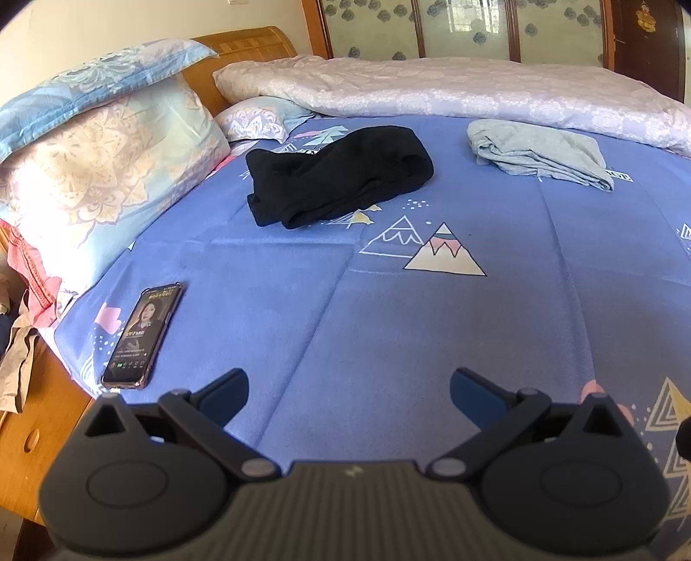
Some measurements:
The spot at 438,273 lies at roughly 34.0 cm from the camera.
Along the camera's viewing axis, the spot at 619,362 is 21.7 cm out.
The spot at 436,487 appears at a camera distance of 5.3 cm.
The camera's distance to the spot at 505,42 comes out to 142.7 cm.
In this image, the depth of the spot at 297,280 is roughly 36.8 cm.
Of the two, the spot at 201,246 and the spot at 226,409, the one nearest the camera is the spot at 226,409.
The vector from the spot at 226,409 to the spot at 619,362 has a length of 31.1 cm.
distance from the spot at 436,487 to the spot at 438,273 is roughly 30.4 cm
